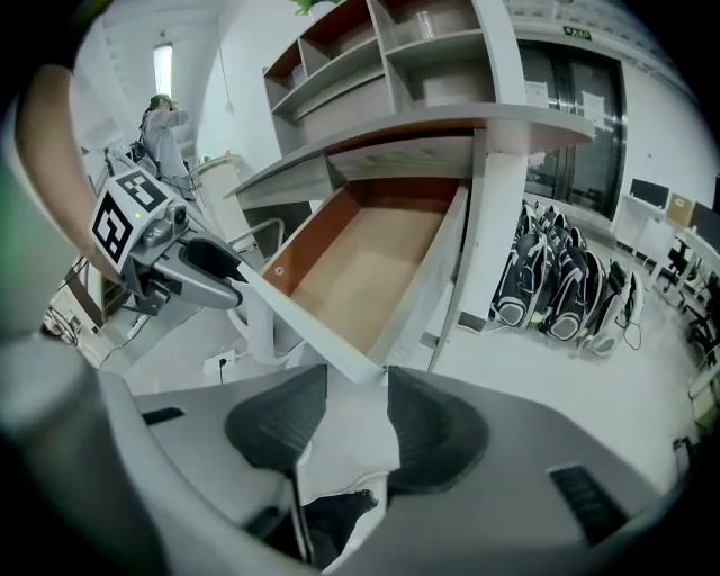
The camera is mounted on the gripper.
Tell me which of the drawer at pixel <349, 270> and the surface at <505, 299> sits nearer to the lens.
the drawer at pixel <349, 270>
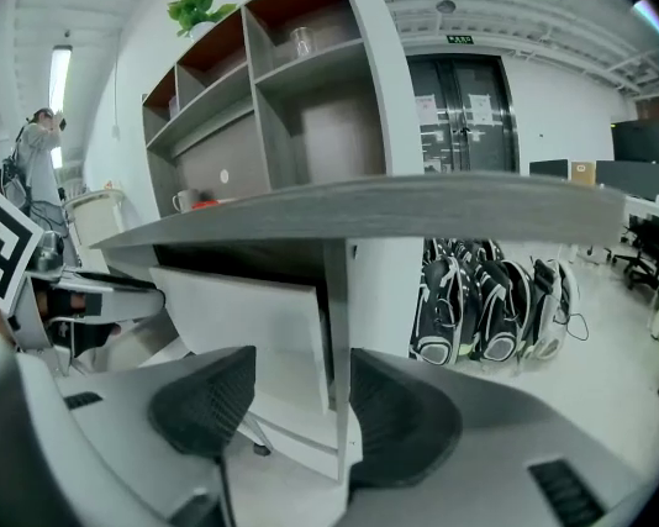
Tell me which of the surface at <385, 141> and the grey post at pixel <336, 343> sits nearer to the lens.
the grey post at pixel <336, 343>
